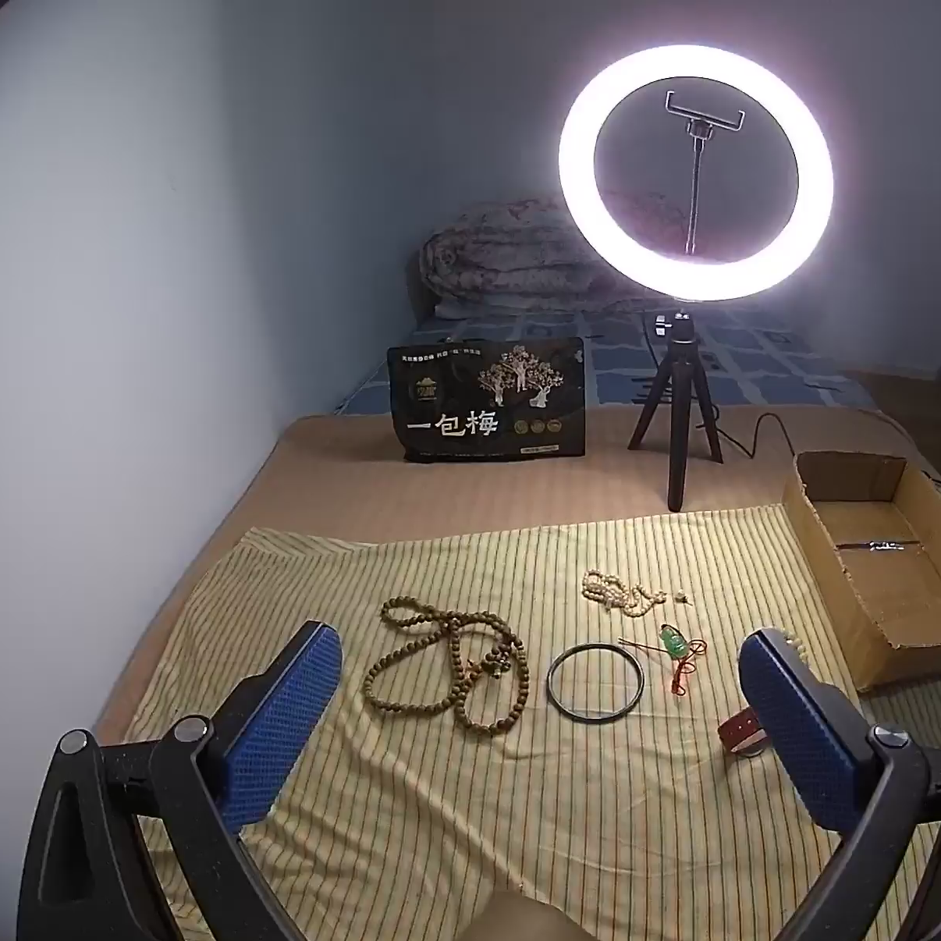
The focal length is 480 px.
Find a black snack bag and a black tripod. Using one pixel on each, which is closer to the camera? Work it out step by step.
Black snack bag: pixel (462, 399), depth ~ 56.5 cm
Black tripod: pixel (683, 371), depth ~ 47.2 cm
Compare the depths: 47.2 < 56.5
Closer to the camera: black tripod
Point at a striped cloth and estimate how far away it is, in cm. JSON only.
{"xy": [679, 850], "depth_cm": 22.4}
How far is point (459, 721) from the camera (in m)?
0.311
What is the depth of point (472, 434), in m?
0.581
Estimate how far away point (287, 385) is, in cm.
67.3
